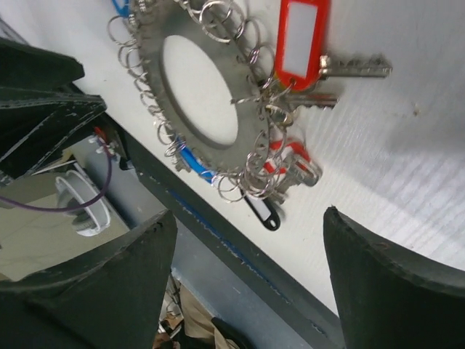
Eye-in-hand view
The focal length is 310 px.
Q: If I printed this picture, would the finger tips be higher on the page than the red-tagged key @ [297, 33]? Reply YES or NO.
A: NO
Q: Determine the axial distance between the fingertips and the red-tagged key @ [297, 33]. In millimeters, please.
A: 59
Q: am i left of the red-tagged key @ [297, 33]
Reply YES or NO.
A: YES
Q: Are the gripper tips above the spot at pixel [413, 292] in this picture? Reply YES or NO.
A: YES
